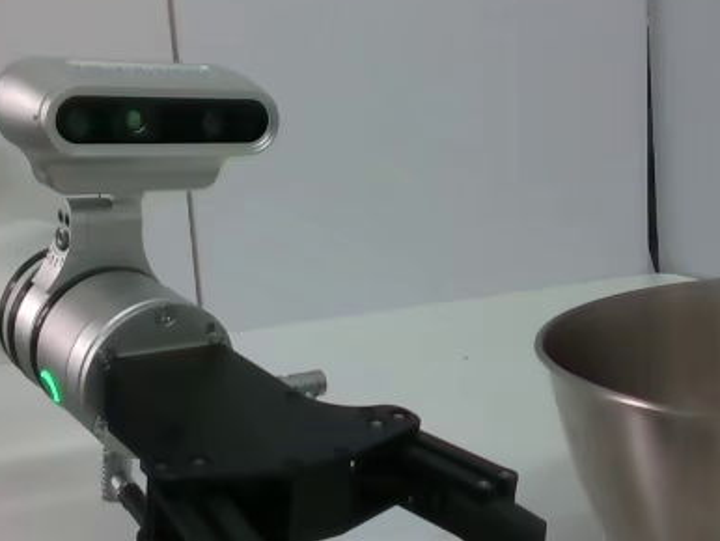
the spot at pixel <222, 51> depth	87.2 cm
depth reading for the spot at pixel <297, 13>	88.8 cm
the spot at pixel <599, 4> depth estimate	98.0 cm
the spot at pixel <532, 140> depth (from camera)	97.8 cm
depth to the spot at pixel <648, 519>	41.2 cm
distance from camera to the spot at pixel <2, 431>	73.7 cm
